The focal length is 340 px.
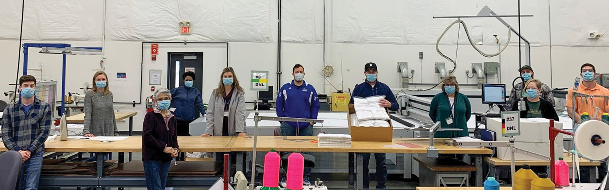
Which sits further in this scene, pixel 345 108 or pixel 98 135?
pixel 345 108

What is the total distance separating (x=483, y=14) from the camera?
12.8ft

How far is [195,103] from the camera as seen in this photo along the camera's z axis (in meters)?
3.98

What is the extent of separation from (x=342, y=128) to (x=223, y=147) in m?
1.51

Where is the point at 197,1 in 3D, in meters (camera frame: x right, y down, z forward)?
(-1.98, -1.71, 6.22)

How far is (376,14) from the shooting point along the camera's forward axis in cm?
630

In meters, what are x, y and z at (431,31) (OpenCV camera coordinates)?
(2.37, -1.20, 6.33)

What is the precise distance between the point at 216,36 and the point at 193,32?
0.43 m

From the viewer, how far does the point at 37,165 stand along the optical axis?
2.45 meters

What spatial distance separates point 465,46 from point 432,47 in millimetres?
625

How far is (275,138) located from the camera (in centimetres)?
296

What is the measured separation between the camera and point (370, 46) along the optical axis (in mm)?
6305

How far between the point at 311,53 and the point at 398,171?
3.17m

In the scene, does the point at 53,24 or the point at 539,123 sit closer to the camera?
the point at 539,123

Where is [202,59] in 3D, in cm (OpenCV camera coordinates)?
(-190, -67, 628)

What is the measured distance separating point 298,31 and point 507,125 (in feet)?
16.5

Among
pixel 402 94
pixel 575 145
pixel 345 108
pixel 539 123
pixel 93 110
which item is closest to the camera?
pixel 575 145

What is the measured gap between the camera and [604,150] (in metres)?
1.36

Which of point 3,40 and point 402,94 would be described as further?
point 3,40

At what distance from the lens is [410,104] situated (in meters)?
4.40

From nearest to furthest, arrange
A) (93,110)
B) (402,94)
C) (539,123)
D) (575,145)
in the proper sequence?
(575,145) → (539,123) → (93,110) → (402,94)

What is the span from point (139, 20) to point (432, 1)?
17.8ft

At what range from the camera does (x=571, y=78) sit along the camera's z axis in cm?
636
